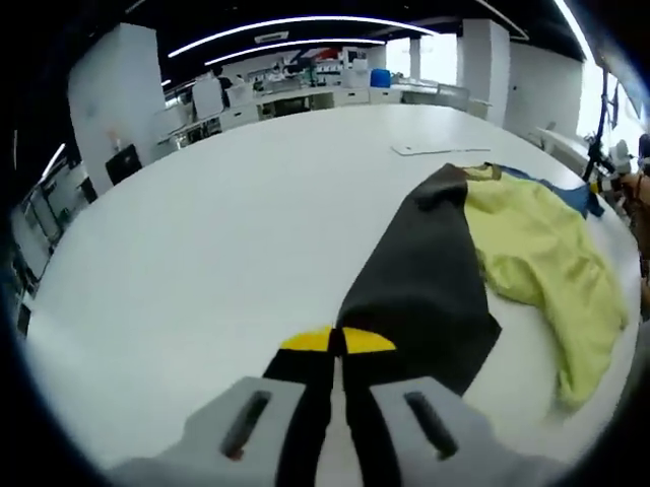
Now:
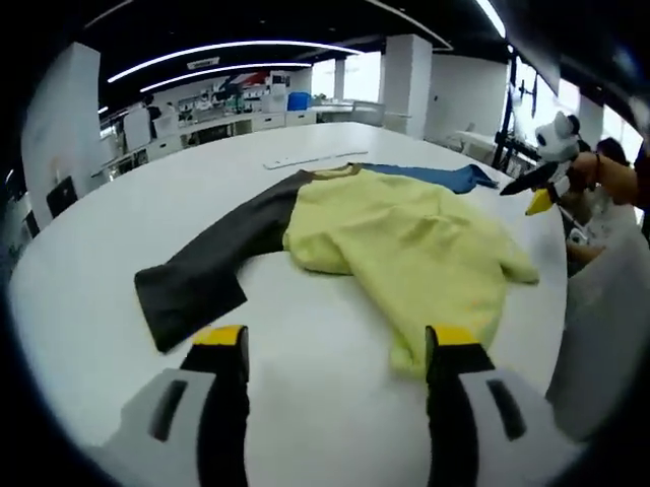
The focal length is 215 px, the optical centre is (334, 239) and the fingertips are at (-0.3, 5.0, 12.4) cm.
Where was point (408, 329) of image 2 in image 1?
[578, 369]
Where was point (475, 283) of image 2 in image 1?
[600, 326]
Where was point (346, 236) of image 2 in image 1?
[536, 265]
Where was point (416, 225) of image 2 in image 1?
[576, 261]
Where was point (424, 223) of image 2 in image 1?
[580, 260]
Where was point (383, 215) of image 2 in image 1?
[555, 243]
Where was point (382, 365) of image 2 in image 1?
[554, 398]
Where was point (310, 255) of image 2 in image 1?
[504, 278]
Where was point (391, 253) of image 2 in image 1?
[562, 288]
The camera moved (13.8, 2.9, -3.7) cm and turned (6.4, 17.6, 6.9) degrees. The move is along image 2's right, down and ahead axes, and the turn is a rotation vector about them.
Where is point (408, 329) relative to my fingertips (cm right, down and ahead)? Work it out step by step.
In image 1: (578, 369)
Lens distortion: too large to triangulate
Estimated depth ≈ 15.0 cm
Right of the camera ≈ 5.8 cm
Down from the camera ≈ 7.0 cm
Offset = (right, down, depth) - fingertips = (5.8, 7.0, 15.0) - (-0.3, 5.0, 12.4) = (6.1, 2.0, 2.6) cm
Between the fingers? no
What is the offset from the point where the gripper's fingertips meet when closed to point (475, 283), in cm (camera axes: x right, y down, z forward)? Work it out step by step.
In image 1: (600, 326)
Lens distortion: too large to triangulate
Estimated depth ≈ 19.0 cm
Right of the camera ≈ 15.2 cm
Down from the camera ≈ 4.7 cm
Offset = (right, down, depth) - fingertips = (15.2, 4.7, 19.0) - (-0.3, 5.0, 12.4) = (15.5, -0.3, 6.6) cm
Between the fingers? no
